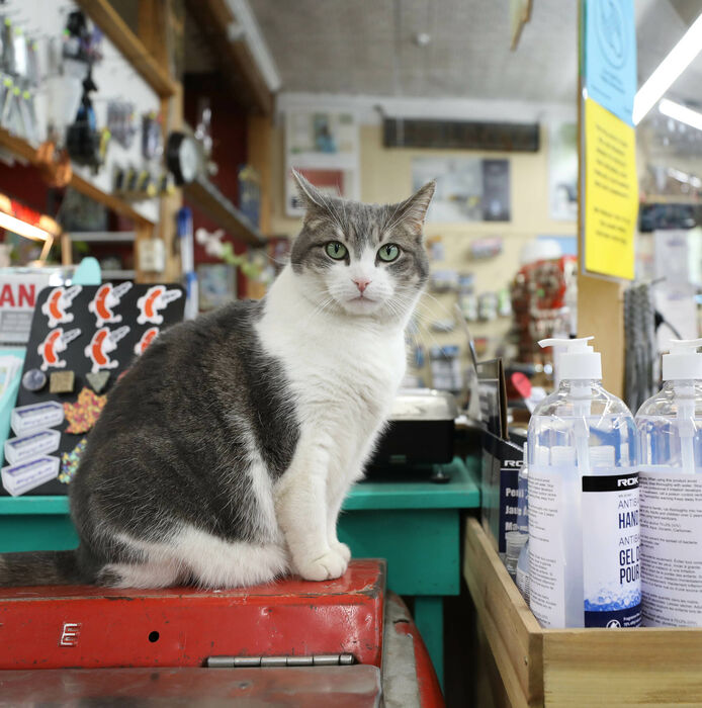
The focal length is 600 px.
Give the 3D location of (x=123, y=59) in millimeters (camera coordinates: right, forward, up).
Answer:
(-1088, 2879, 1413)

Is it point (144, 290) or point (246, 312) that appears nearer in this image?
point (246, 312)

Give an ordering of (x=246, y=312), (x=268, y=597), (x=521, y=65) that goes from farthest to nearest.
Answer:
(x=521, y=65) > (x=246, y=312) > (x=268, y=597)

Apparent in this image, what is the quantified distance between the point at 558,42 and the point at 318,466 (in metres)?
4.65

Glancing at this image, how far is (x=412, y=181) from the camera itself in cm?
559

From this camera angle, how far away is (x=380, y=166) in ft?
18.3

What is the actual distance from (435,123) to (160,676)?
5.58 meters

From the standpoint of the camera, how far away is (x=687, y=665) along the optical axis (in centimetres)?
56

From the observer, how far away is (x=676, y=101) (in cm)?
148

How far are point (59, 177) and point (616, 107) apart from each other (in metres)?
1.99

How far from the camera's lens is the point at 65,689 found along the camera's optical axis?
0.63 meters

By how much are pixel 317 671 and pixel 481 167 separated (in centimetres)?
554

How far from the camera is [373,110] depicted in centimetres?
559

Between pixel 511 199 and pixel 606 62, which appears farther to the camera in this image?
pixel 511 199

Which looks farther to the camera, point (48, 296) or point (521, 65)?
point (521, 65)

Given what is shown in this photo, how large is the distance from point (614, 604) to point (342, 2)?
4.27m

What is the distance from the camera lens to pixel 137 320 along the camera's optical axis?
121cm

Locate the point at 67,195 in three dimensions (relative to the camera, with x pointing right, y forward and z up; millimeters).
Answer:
(-2019, 4273, 1126)

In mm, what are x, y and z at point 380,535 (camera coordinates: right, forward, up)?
(53, 1064, -322)

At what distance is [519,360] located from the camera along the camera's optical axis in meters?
3.43

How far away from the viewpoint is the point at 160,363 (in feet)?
3.00

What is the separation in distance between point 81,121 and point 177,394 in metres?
1.84

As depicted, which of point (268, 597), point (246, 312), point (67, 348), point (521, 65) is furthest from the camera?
point (521, 65)
